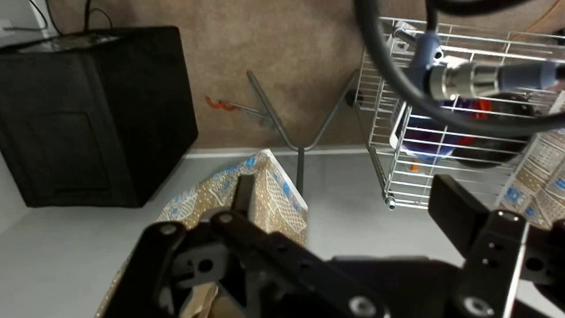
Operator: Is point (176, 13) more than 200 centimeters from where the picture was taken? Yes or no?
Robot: no
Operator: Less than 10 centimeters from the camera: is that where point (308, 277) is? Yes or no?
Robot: yes
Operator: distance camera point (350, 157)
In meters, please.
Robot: Approximately 1.760 meters.
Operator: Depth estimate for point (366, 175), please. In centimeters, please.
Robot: Roughly 159.2 centimeters.
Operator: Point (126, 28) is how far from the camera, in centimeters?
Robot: It's roughly 162.4 centimeters from the lens.
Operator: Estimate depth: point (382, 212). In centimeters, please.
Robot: Close to 132.7 centimeters.
